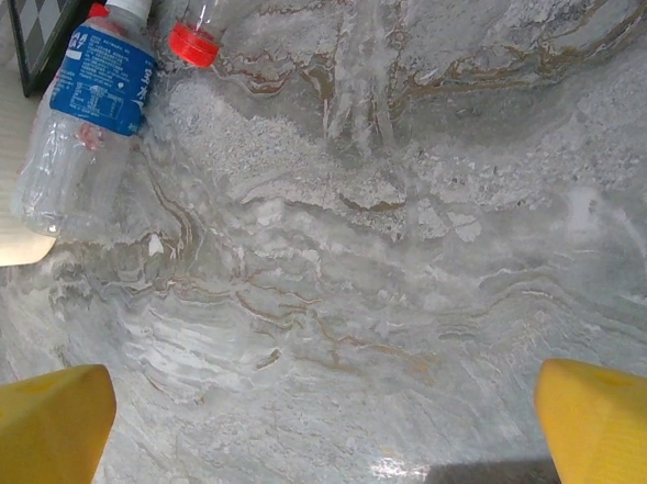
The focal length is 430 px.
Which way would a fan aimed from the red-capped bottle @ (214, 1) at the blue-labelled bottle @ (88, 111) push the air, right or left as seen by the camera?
left

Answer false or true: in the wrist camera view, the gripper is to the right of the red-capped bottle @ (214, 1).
true

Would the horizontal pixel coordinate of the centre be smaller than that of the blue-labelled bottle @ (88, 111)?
no

